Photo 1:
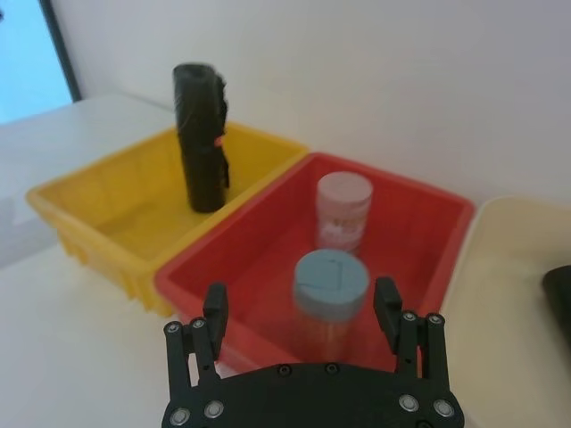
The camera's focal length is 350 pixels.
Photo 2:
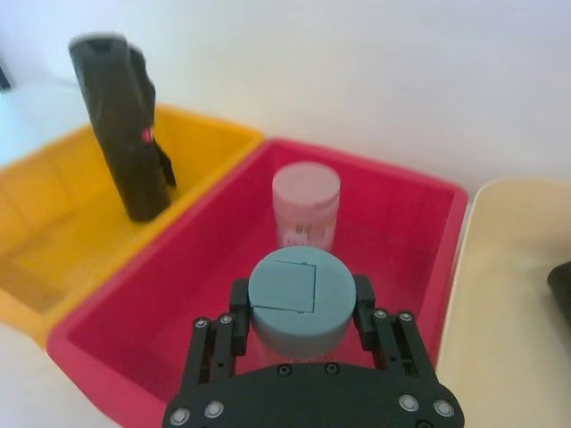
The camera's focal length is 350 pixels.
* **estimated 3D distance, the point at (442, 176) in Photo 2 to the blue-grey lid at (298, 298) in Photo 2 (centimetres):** 29.4
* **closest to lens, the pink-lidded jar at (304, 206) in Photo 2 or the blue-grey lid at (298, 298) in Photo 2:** blue-grey lid
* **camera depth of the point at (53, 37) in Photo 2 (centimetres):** 57.0
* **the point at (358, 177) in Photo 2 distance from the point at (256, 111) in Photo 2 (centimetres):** 20.3
